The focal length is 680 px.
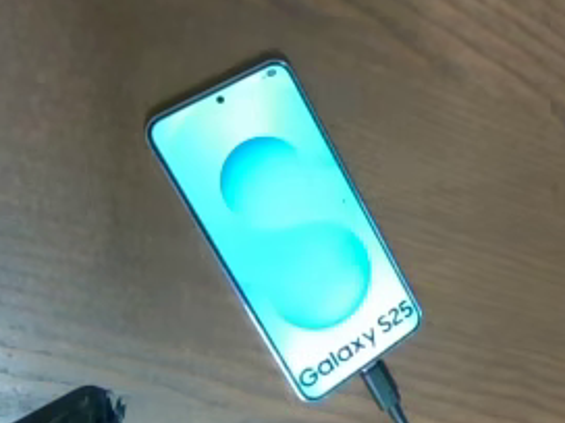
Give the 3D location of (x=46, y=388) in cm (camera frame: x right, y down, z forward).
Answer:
(-9.0, 7.0, 29.3)

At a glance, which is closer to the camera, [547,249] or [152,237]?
[152,237]

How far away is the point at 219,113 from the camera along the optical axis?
0.300 m

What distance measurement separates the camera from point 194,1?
305mm

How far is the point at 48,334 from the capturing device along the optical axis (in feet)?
0.960

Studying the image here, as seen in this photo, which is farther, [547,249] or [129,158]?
[547,249]

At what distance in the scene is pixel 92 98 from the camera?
0.295 metres

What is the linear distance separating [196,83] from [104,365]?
12.4cm

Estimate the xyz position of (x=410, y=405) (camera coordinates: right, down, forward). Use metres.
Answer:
(0.065, 0.098, 0.336)

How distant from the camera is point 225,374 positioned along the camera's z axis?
0.311 meters

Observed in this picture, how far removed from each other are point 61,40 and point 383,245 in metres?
0.163

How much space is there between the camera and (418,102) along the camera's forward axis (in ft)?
1.100

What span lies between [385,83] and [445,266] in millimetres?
98

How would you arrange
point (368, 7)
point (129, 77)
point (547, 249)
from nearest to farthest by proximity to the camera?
1. point (129, 77)
2. point (368, 7)
3. point (547, 249)

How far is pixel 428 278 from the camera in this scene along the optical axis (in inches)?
13.32

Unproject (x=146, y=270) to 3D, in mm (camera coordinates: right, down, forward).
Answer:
(-55, 25, 302)

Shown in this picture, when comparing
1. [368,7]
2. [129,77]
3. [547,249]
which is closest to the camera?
[129,77]

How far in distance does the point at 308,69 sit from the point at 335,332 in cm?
12.4

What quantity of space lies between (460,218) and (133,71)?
0.171 m

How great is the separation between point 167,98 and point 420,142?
0.123 m

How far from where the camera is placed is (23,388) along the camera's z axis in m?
0.290

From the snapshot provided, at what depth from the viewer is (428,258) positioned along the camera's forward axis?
1.109 feet

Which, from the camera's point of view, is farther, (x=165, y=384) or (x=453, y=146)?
(x=453, y=146)
